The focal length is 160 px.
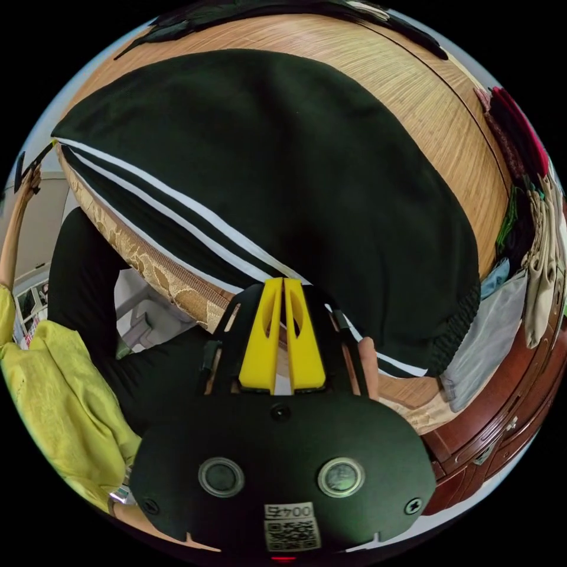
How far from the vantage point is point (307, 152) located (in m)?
0.13

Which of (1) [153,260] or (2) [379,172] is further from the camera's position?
(1) [153,260]

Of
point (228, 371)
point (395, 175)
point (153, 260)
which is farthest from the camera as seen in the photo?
point (153, 260)

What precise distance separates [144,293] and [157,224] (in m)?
0.77

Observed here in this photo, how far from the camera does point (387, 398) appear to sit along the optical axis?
29.6 centimetres

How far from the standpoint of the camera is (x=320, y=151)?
132 millimetres

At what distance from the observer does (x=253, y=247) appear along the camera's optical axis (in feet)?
0.57

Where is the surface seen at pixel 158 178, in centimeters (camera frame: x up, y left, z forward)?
(13.7, 15.7, 14.1)

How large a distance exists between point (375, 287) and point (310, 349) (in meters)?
0.15

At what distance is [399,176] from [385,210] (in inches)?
1.98

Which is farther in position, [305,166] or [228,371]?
[305,166]

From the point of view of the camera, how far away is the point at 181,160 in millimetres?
135

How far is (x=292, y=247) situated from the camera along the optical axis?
173mm

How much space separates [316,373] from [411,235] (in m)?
0.20

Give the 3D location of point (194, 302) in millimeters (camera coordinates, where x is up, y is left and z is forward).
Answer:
(-21, 134, 221)

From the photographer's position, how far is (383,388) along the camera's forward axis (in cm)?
27.7

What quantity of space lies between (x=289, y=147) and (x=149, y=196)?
7.15 inches

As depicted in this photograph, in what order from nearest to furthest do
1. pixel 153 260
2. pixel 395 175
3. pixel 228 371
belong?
pixel 228 371 < pixel 395 175 < pixel 153 260

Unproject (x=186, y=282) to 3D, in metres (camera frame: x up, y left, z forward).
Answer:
(0.008, 0.136, 0.205)

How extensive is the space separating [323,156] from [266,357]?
0.18 meters

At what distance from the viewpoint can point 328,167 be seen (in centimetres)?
13.8

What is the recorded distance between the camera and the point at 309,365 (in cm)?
6.5

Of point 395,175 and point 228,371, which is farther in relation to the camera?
point 395,175
